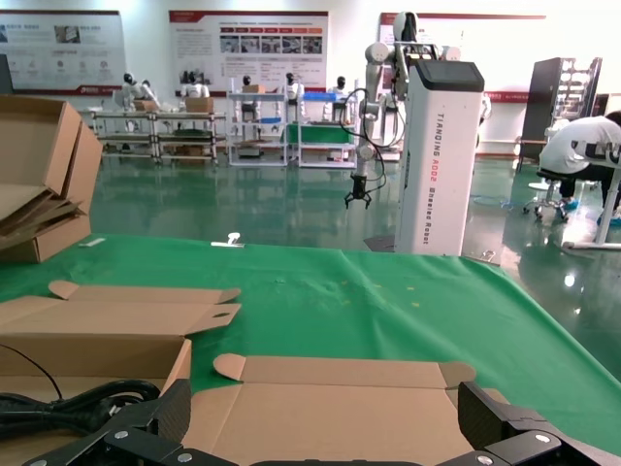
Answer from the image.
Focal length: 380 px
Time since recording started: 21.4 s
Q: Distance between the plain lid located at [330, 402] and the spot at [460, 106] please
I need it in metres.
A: 1.30 m
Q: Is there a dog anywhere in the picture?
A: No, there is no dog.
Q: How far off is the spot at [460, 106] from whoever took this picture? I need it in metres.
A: 1.40 m
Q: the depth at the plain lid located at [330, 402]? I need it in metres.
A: 0.41 m
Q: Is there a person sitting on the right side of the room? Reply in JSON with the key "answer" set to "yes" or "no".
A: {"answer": "yes"}
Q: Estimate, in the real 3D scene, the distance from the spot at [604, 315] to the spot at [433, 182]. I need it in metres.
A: 1.32 m
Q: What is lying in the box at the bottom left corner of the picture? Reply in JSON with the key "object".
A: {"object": "black cable"}
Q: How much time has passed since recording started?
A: 21.4 seconds have passed since recording started.
